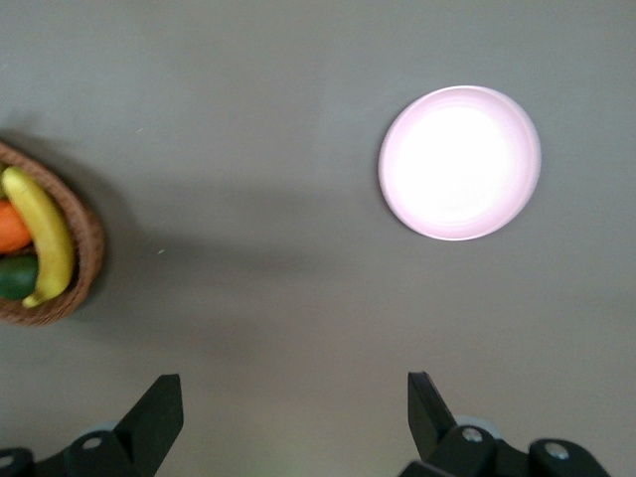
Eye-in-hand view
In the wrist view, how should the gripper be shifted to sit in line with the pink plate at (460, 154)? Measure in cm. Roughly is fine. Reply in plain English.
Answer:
It needs 20 centimeters right and 13 centimeters up.
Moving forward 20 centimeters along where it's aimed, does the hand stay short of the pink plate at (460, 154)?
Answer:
yes
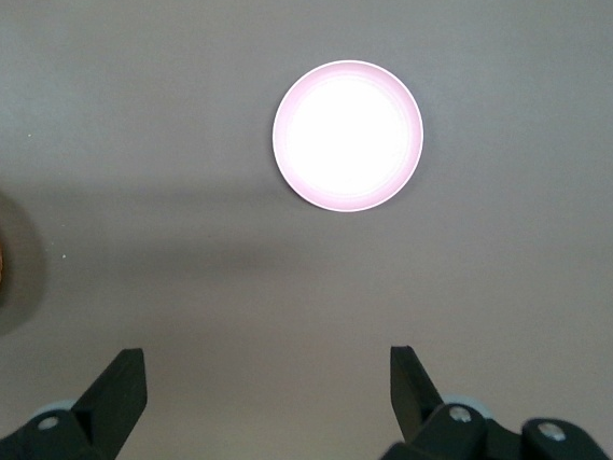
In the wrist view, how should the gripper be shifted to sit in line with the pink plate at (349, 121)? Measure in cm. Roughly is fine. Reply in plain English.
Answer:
It needs 9 centimeters right and 12 centimeters up.
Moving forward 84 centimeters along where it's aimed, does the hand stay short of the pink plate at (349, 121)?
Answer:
no
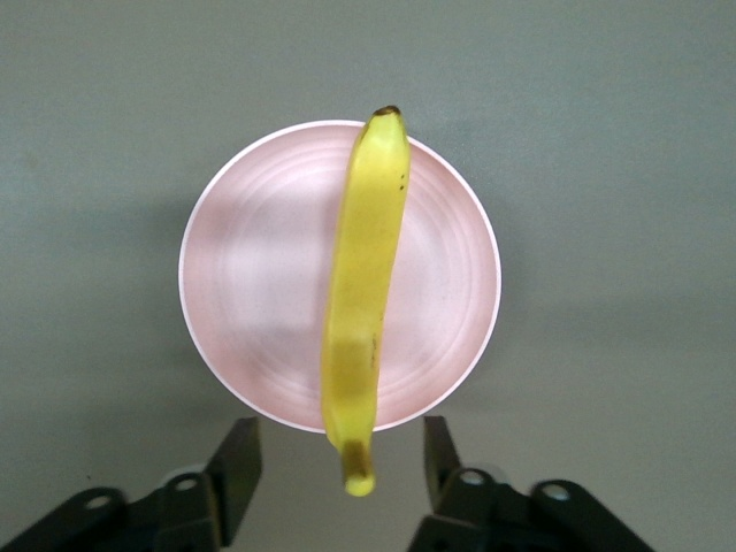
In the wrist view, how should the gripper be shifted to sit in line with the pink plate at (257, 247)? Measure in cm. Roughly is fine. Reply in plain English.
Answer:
It needs 6 centimeters left and 6 centimeters up.
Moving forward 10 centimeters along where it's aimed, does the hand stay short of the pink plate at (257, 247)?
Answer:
yes
